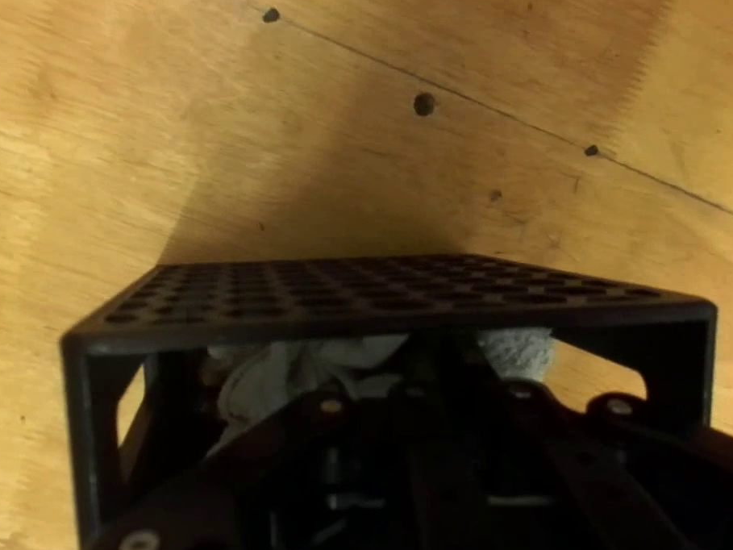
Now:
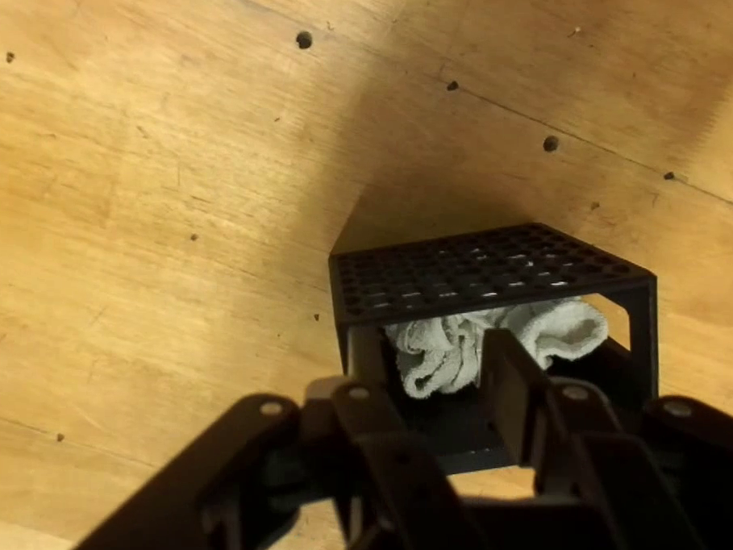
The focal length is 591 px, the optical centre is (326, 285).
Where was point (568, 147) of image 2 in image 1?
[450, 110]
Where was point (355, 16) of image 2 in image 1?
out of view
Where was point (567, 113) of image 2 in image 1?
[442, 59]
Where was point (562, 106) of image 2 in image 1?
[434, 48]
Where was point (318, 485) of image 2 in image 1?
on the gripper
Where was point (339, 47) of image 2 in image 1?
out of view
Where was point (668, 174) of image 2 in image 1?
[591, 148]
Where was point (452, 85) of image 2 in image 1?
[271, 15]
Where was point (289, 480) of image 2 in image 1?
on the gripper
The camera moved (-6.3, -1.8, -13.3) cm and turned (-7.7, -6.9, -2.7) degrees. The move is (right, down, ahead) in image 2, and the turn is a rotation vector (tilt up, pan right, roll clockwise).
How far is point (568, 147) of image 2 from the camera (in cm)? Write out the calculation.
Same point in image 1: (450, 110)
Lens distortion: small
With the camera's turn undone = (450, 110) rotated by (7.7, 6.9, 2.7) degrees = (546, 20)
Parallax in y = 20 - 147 = -127 px
Pixels from centre = 20 - 285 = -265 px
Depth = (focal length · move down - pixels from centre · move ahead) / parallax = (591 · (-1.8) - (-265) · (-13.3)) / (-127) = (-1063.8 - 3524.5) / (-127) = -4588.3 / (-127) = 36.1 cm
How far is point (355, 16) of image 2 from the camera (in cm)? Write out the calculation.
Same point in image 1: out of view, so can't triangulate
Depth by eye ≈ 33.8 cm
